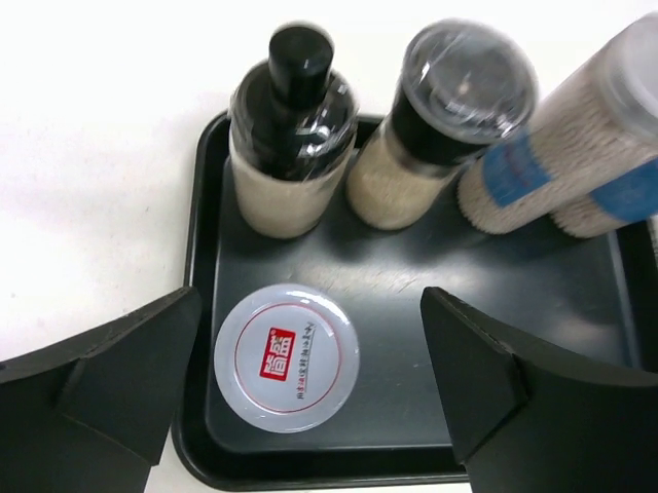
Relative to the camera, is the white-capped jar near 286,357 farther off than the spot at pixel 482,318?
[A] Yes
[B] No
[A]
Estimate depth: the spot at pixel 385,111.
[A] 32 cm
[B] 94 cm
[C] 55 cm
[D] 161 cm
[A]
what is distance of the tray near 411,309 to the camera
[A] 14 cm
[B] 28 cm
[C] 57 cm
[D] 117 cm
[B]
